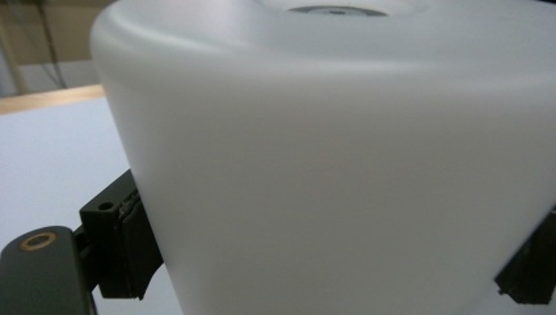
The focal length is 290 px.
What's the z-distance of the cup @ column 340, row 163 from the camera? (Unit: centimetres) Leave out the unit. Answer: 4.8
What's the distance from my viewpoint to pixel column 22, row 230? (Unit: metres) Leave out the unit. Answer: 0.195
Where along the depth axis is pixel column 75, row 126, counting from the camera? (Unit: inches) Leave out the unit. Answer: 12.0
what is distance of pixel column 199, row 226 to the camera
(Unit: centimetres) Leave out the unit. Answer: 6.1
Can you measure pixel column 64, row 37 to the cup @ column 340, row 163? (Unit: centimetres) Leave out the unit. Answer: 161.9
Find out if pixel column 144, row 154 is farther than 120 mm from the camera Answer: No
